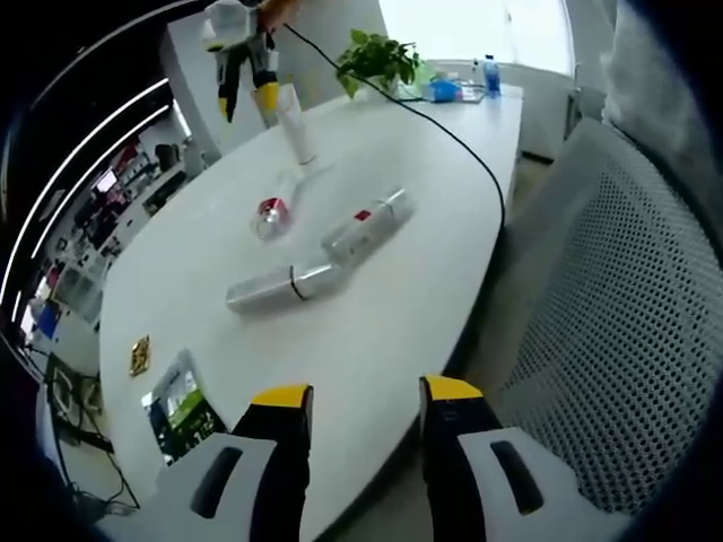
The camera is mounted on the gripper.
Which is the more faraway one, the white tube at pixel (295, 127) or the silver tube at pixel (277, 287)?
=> The white tube
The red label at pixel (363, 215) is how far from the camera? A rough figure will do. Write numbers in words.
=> Two hundred fifty-two millimetres
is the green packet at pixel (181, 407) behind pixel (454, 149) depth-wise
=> No
